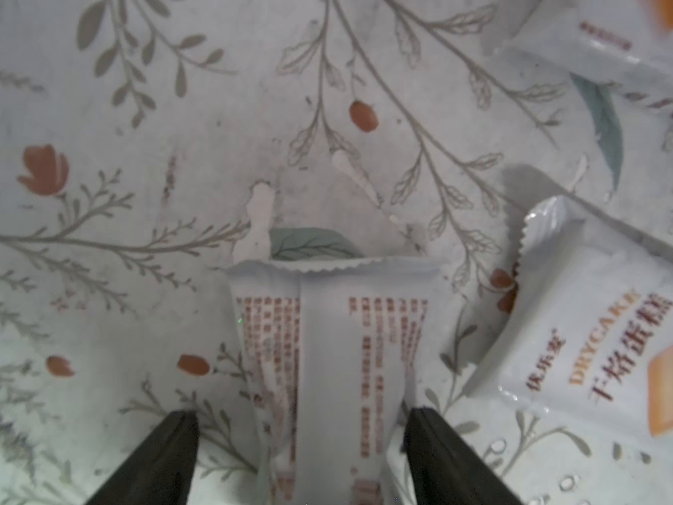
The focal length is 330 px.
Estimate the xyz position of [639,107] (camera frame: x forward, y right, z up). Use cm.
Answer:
(8.9, 7.6, 3.5)

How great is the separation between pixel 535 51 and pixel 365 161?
1.77 inches

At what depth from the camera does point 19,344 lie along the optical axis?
0.268 feet

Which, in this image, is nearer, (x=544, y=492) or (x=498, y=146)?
(x=498, y=146)

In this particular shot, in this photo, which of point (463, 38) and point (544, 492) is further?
point (544, 492)

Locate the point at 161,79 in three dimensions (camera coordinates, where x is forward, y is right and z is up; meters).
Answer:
(0.074, -0.041, 0.038)

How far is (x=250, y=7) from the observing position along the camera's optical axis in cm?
7.3

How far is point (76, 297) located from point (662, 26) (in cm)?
14.4

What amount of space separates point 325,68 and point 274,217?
0.119 feet

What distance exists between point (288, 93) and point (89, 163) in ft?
0.17

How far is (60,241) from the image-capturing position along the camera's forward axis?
78mm

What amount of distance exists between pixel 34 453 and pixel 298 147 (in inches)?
4.23

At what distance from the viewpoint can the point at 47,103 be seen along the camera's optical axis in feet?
0.23

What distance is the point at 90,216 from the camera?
0.255 ft

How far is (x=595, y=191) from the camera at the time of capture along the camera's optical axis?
0.09m

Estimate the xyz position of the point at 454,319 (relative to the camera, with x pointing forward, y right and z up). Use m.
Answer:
(0.096, 0.032, -0.017)

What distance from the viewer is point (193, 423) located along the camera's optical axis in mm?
90

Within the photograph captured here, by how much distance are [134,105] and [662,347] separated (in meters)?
0.14

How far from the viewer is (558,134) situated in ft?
0.29

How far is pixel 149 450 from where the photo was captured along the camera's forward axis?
74 mm
